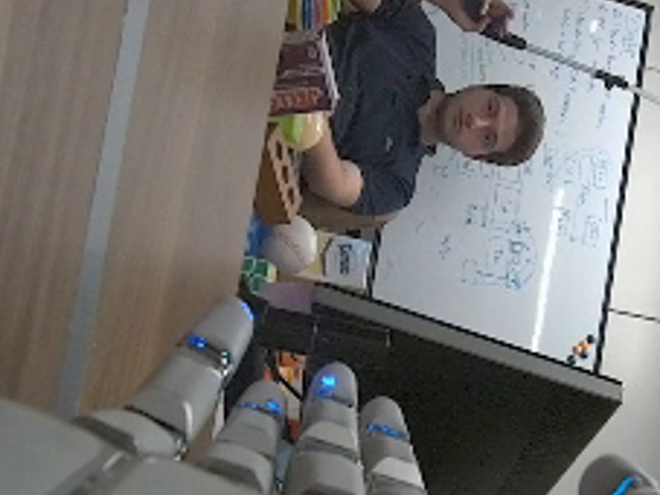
Which is the more distant of the spot at pixel column 423, row 68 and the spot at pixel column 501, row 464? Return JSON.
Answer:
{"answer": "spot at pixel column 423, row 68"}
How far back from the spot at pixel column 65, row 310 is the spot at pixel column 632, row 115 along the optical axis, in m? Return JSON.
Answer:
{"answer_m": 1.62}
Along the viewing direction, how far away is the spot at pixel column 655, row 109, in m? Return JSON.
Answer:
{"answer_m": 2.03}
How far are the spot at pixel column 501, row 464 and the spot at pixel column 632, row 115 from each other, in m? Return JSON.
Answer:
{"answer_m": 1.42}
I'd like the distance from the camera to the spot at pixel column 635, row 45. Report lengths in m. Return JSON.
Answer:
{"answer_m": 1.93}
